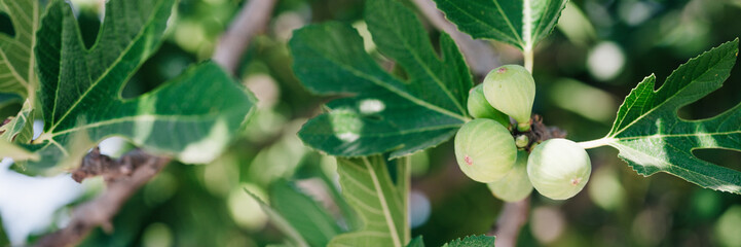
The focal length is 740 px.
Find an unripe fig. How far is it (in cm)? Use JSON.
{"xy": [512, 93], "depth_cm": 42.5}
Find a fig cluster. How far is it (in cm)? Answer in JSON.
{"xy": [513, 149], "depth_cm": 42.8}
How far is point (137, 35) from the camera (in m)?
0.43
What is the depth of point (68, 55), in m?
0.43
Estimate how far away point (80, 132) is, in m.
0.42
